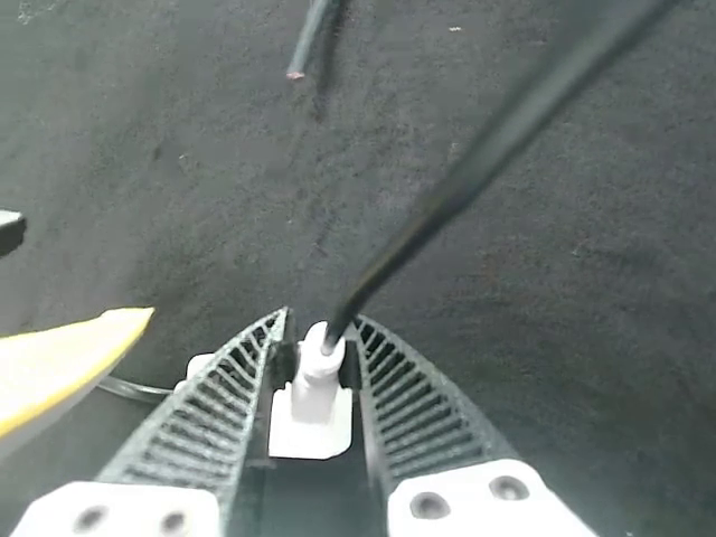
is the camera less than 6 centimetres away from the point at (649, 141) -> No
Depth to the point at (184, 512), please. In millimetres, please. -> 72 millimetres
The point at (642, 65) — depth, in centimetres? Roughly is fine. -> 15 centimetres
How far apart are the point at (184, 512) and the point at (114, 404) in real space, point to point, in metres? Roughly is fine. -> 0.12 metres
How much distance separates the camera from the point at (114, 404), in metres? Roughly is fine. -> 0.17 metres
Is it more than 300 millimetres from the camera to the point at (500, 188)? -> No
